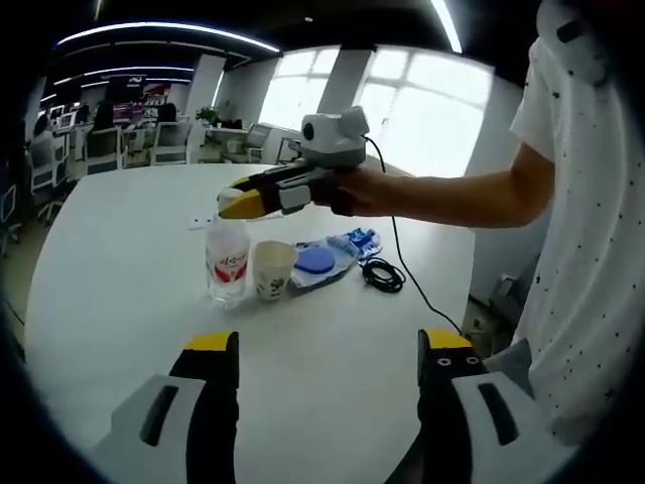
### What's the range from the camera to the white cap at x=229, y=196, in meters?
0.209

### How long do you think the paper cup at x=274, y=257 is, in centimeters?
9.5

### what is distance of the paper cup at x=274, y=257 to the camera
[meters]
0.318

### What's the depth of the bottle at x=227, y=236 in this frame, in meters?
0.231

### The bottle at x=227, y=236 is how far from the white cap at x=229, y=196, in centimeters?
5.0

